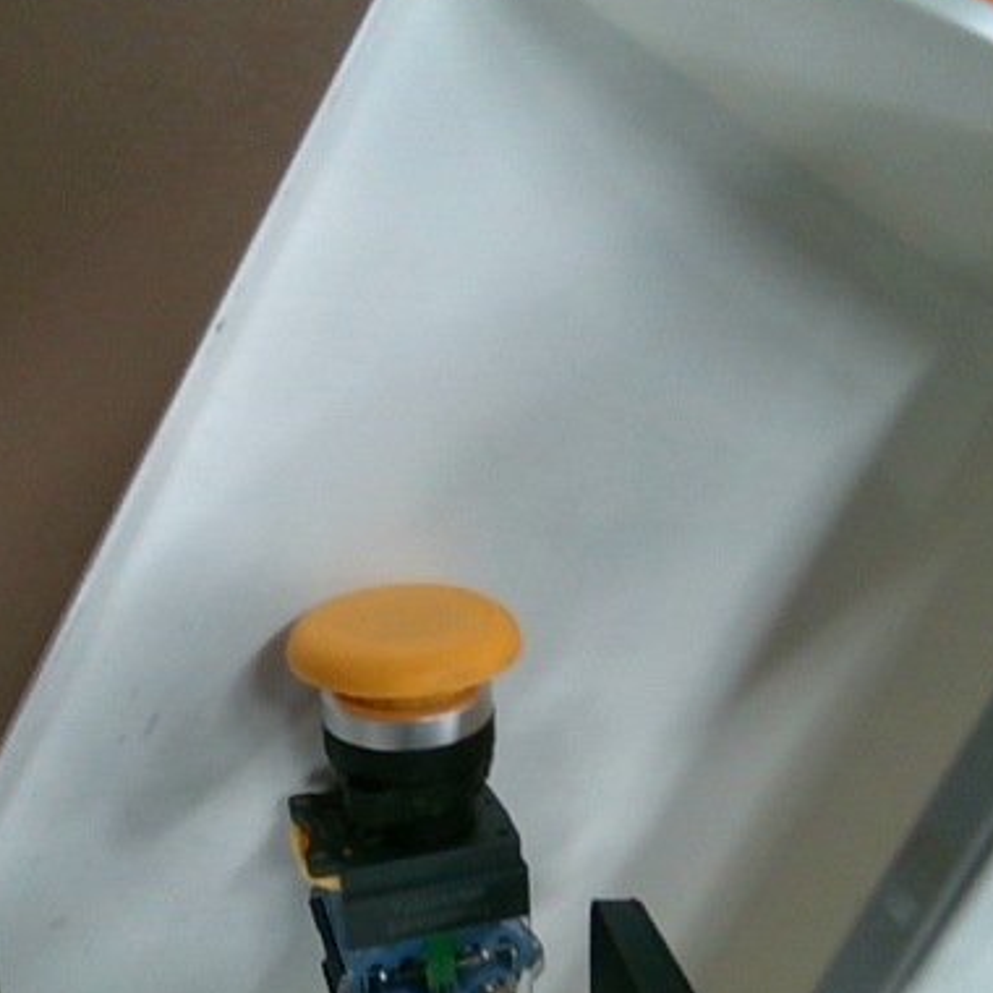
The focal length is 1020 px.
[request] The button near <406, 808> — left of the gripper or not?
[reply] No.
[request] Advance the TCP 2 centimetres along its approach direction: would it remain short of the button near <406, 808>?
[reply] No.
